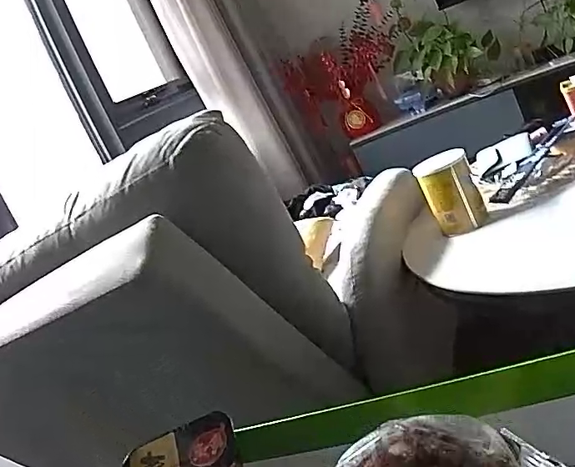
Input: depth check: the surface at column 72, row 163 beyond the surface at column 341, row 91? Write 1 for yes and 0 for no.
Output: 0
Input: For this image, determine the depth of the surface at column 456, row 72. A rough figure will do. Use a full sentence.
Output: In this image, the depth of the surface at column 456, row 72 is roughly 2.3 m.
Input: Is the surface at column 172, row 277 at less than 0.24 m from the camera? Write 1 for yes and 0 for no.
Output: 0
